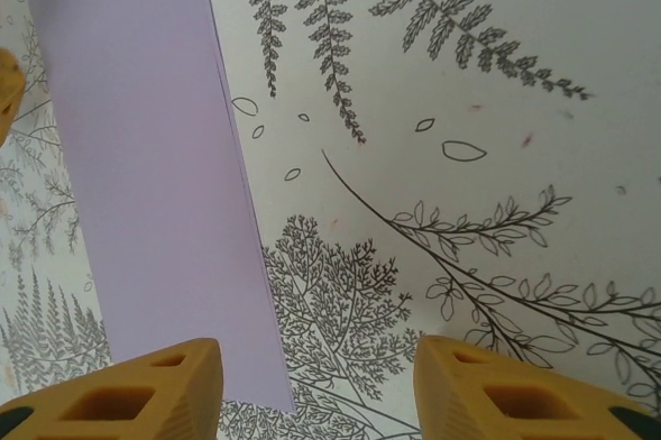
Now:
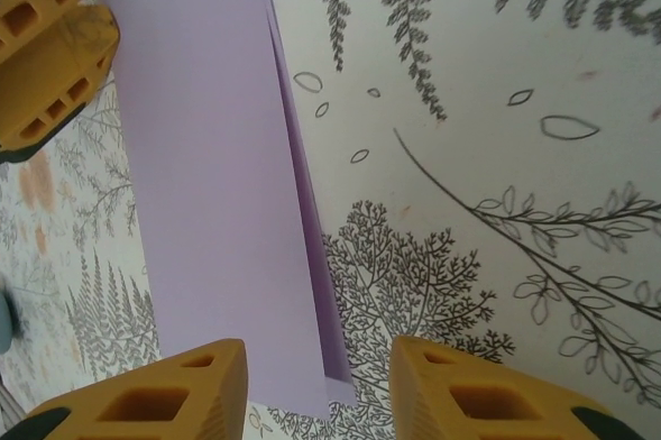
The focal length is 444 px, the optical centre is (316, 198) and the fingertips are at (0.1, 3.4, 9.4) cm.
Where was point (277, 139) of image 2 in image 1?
[224, 156]
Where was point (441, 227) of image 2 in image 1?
[364, 237]
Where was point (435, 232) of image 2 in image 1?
[360, 243]
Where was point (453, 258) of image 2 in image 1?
[376, 265]
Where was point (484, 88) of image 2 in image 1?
[396, 116]
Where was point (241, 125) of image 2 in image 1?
[185, 144]
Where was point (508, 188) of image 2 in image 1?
[418, 202]
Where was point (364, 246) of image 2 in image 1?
[298, 257]
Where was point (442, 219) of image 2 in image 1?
[365, 230]
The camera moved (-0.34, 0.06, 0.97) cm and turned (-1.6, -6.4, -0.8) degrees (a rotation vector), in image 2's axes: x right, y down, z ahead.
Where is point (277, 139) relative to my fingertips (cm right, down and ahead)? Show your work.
In image 1: (224, 156)
Lens distortion: small
With the camera's turn undone = (224, 156) rotated by (1.6, 6.4, 0.8) degrees = (275, 143)
Disparity in y = 143 - 139 = 4 px, too small to triangulate
Estimated depth ≈ 12.1 cm
Right of the camera = (x - centre x) · depth / focal length = (277 - 316) · 12.1 / 444 = -1.1 cm
Down from the camera = (y - centre y) · depth / focal length = (139 - 198) · 12.1 / 444 = -1.6 cm
Offset = (right, down, depth) - fingertips = (-1.1, -1.6, 12.1) - (0.1, 3.4, 9.4) = (-1.2, -5.0, 2.7) cm
If I closed now, would that point be between the fingertips? no
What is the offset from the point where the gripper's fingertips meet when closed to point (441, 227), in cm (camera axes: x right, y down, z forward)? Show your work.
In image 1: (364, 237)
Lens distortion: small
With the camera's turn undone = (364, 237) rotated by (1.6, 6.4, 0.8) degrees = (414, 226)
Disparity in x = 414 - 441 = -27 px
Pixels from centre = 414 - 316 = 98 px
Depth = (focal length · move right - pixels from centre · move ahead) / disparity = (444 · (-0.34) - 98 · 0.97) / (-27) = (-150.96 - 95.06) / (-27) = -246.02 / (-27) = 9.1 cm
Right of the camera = (x - centre x) · depth / focal length = (441 - 316) · 9.1 / 444 = 2.6 cm
Down from the camera = (y - centre y) · depth / focal length = (227 - 198) · 9.1 / 444 = 0.6 cm
Offset = (right, down, depth) - fingertips = (2.6, 0.6, 9.1) - (0.1, 3.4, 9.4) = (2.5, -2.8, -0.3) cm
If I closed now, would that point be between the fingertips? no
